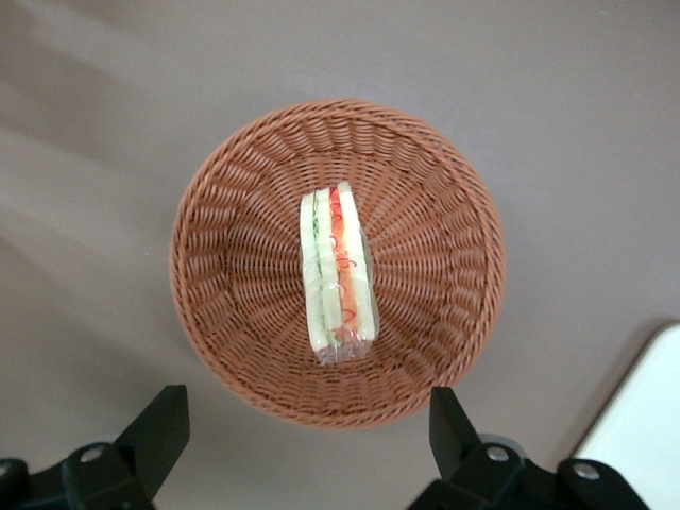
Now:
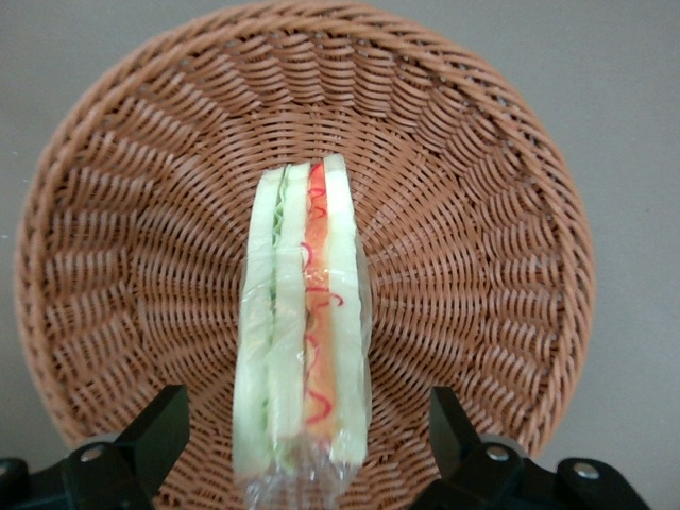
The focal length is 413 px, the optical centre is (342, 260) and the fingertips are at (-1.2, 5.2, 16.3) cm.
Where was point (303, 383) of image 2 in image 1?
[340, 305]
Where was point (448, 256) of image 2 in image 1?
[420, 234]
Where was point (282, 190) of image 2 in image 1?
[315, 207]
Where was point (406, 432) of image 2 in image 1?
[408, 349]
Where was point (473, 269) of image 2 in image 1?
[437, 240]
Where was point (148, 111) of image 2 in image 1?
[233, 170]
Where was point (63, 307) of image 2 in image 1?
[195, 289]
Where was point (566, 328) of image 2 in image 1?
[490, 269]
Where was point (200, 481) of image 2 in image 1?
[284, 388]
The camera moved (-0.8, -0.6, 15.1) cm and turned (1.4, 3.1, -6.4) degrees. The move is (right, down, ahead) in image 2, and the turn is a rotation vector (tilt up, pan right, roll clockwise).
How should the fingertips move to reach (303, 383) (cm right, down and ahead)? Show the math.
Same point in image 1: (340, 305)
Lens distortion: small
Corrected for the turn = (340, 305) rotated by (-1.4, -3.1, 6.4) degrees = (312, 314)
Parallax in y = 314 − 383 = -69 px
Pixels from centre = 314 − 260 = 54 px
Depth = (focal length × move down − pixels from centre × move ahead) / parallax = (413 × (-0.6) − 54 × 15.1) / (-69) = (-247.8 − 815.4) / (-69) = -1063.2 / (-69) = 15.4 cm
Right of the camera = (x − centre x) × depth / focal length = (303 − 342) × 15.4 / 413 = -1.5 cm
Down from the camera = (y − centre y) × depth / focal length = (383 − 260) × 15.4 / 413 = 4.6 cm
Offset = (right, down, depth) − fingertips = (-1.5, 4.6, 15.4) − (-1.2, 5.2, 16.3) = (-0.3, -0.6, -0.9) cm
Between the fingers? yes
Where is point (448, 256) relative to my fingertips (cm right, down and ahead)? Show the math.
Same point in image 1: (420, 234)
Lens distortion: small
Corrected for the turn = (420, 234) rotated by (-1.4, -3.1, 6.4) degrees = (399, 252)
Parallax in x = 399 − 448 = -49 px
Pixels from centre = 399 − 342 = 57 px
Depth = (focal length × move right − pixels from centre × move ahead) / parallax = (413 × (-0.8) − 57 × 15.1) / (-49) = (-330.4 − 860.7) / (-49) = -1191.1 / (-49) = 24.3 cm
Right of the camera = (x − centre x) × depth / focal length = (448 − 342) × 24.3 / 413 = 6.2 cm
Down from the camera = (y − centre y) × depth / focal length = (256 − 260) × 24.3 / 413 = -0.2 cm
Offset = (right, down, depth) − fingertips = (6.2, -0.2, 24.3) − (-1.2, 5.2, 16.3) = (7.4, -5.4, 8.0) cm
Between the fingers? no
